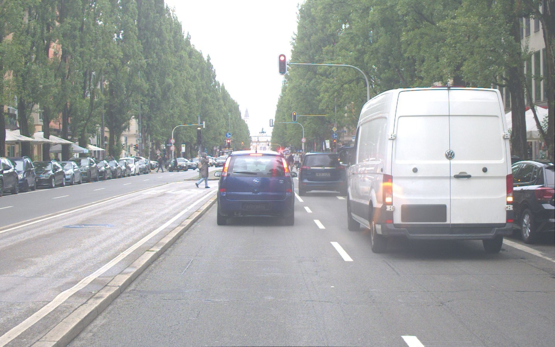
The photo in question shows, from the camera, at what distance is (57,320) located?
8515 mm

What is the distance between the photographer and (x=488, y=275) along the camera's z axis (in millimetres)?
12834

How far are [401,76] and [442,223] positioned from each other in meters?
52.9

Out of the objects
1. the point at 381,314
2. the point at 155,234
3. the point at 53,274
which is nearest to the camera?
the point at 381,314

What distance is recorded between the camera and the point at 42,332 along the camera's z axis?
801 centimetres

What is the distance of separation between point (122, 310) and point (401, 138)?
5.92 m

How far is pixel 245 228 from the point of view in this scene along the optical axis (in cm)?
2026

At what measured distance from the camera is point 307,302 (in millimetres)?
10296

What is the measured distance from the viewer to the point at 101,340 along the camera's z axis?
8.30 meters

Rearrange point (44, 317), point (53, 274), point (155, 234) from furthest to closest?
point (155, 234) → point (53, 274) → point (44, 317)

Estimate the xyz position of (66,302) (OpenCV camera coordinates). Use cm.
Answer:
(-200, 126, 948)

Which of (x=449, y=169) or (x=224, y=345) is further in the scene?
(x=449, y=169)

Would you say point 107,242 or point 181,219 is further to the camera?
point 181,219

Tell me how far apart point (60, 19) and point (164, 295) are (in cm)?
6914

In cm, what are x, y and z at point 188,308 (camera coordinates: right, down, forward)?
(-86, 137, 984)

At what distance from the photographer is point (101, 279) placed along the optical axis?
11.3 m

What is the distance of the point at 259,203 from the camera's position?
68.3 feet

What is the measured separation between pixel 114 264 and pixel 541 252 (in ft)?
22.3

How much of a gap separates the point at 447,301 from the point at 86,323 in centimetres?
398

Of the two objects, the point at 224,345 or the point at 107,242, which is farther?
the point at 107,242

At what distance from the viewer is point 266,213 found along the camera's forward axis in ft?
69.7

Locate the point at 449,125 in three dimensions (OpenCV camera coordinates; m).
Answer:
(2.49, -0.64, 14.26)

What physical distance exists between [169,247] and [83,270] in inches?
130
